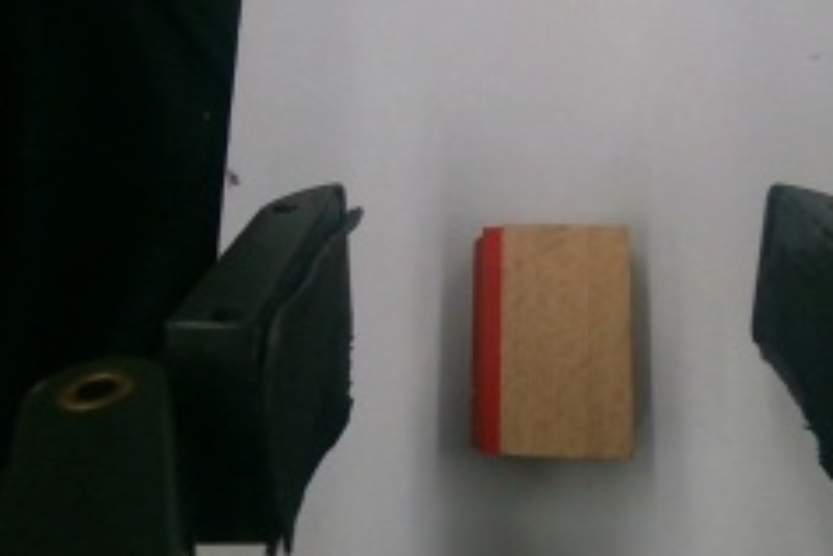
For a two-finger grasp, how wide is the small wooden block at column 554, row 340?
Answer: 25 millimetres
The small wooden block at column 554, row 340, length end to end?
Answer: 35 millimetres
